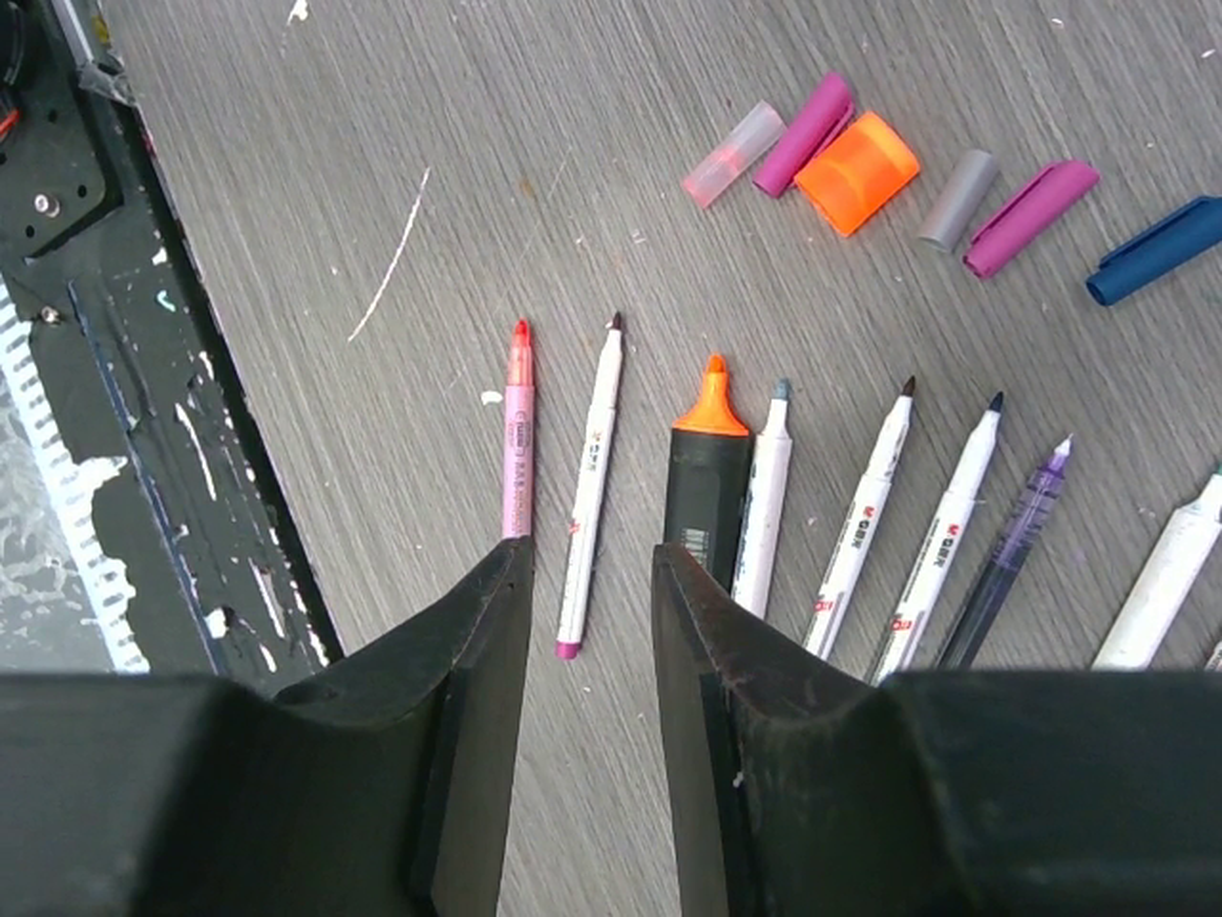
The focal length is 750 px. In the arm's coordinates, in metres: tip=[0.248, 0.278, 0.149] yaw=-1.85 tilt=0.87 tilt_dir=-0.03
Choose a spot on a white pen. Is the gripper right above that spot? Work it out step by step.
White pen: at (867, 505)
Where the gripper would land: (693, 504)
Offset right in the image ≈ 0.058 m
Offset up in the image ≈ 0.001 m
Image right, in the arm's axes = (cos(yaw), sin(yaw)) = (cos(-1.85), sin(-1.85)) = (-0.276, -0.961)
Image up, in the arm's axes = (-sin(yaw), cos(yaw)) = (0.961, -0.276)
Move = offset right · image right + offset up · image up = 0.058 · (-0.276, -0.961) + 0.001 · (0.961, -0.276) = (-0.015, -0.056) m
Target = tip + move = (0.248, 0.278) + (-0.015, -0.056) = (0.233, 0.222) m
Length of the move = √((-0.015)² + (-0.056)²) = 0.058 m
Lined up (within 0.02 m)? 0.058 ≥ 0.02, so no
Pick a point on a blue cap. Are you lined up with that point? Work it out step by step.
Blue cap: at (1190, 230)
Where the gripper would land: (693, 504)
Offset right in the image ≈ 0.147 m
Offset up in the image ≈ 0.085 m
Image right, in the arm's axes = (cos(yaw), sin(yaw)) = (cos(-1.85), sin(-1.85)) = (-0.276, -0.961)
Image up, in the arm's axes = (-sin(yaw), cos(yaw)) = (0.961, -0.276)
Move = offset right · image right + offset up · image up = 0.147 · (-0.276, -0.961) + 0.085 · (0.961, -0.276) = (0.041, -0.165) m
Target = tip + move = (0.248, 0.278) + (0.041, -0.165) = (0.289, 0.113) m
Length of the move = √(0.041² + (-0.165)²) = 0.170 m
Lined up (within 0.02 m)? 0.170 ≥ 0.02, so no
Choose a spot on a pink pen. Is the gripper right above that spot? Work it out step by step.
Pink pen: at (520, 390)
Where the gripper would land: (693, 504)
Offset right in the image ≈ -0.069 m
Offset up in the image ≈ 0.042 m
Image right, in the arm's axes = (cos(yaw), sin(yaw)) = (cos(-1.85), sin(-1.85)) = (-0.276, -0.961)
Image up, in the arm's axes = (-sin(yaw), cos(yaw)) = (0.961, -0.276)
Move = offset right · image right + offset up · image up = -0.069 · (-0.276, -0.961) + 0.042 · (0.961, -0.276) = (0.059, 0.055) m
Target = tip + move = (0.248, 0.278) + (0.059, 0.055) = (0.307, 0.333) m
Length of the move = √(0.059² + 0.055²) = 0.081 m
Lined up (within 0.02 m)? 0.081 ≥ 0.02, so no
